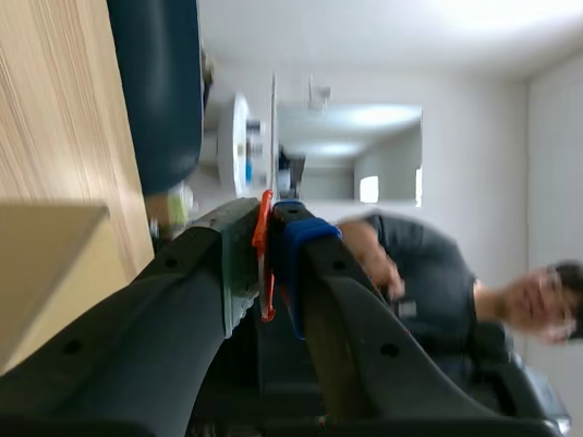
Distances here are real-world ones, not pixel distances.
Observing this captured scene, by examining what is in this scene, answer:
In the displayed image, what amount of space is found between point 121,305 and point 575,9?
2328 mm

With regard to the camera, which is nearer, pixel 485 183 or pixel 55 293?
pixel 55 293

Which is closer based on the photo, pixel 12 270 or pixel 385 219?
pixel 12 270

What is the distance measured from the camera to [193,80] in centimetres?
56.5

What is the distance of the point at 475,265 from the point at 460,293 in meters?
1.788

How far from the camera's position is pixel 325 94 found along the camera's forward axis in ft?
8.710

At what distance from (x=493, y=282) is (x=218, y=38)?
2219mm

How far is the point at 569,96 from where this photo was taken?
2271mm

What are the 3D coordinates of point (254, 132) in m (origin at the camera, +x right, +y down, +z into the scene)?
(-0.226, -0.531, 2.630)

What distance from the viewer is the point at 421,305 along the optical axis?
1056mm

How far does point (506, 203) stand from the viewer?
2.669m

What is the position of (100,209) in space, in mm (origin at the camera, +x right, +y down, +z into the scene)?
(-81, -4, 184)

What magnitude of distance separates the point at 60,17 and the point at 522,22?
7.101ft

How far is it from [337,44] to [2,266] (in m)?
2.374

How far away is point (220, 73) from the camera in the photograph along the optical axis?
2.639 meters

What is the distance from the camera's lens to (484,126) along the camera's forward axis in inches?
104.63

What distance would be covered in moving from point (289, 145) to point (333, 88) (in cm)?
60.5

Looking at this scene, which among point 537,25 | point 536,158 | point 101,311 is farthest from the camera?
point 536,158

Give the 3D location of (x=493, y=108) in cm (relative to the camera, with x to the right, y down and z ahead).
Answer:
(129.3, -70.6, 265.2)

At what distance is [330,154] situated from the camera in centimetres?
311.5

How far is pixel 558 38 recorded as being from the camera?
206.4 centimetres

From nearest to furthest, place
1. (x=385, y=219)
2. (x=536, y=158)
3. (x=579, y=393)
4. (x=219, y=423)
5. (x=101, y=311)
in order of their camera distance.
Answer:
(x=101, y=311) → (x=219, y=423) → (x=385, y=219) → (x=579, y=393) → (x=536, y=158)

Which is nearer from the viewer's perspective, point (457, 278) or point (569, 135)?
point (457, 278)
